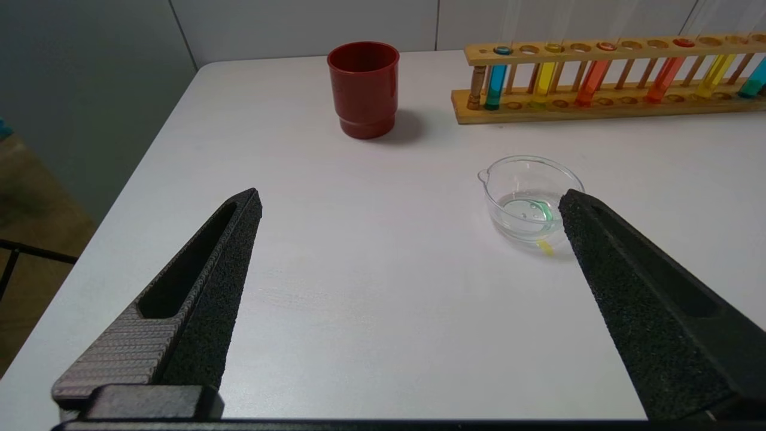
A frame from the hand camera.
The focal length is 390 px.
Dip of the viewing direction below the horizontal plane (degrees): 48 deg
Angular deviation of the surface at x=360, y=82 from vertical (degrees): 2 deg
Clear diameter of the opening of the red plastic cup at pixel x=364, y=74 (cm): 7.5 centimetres
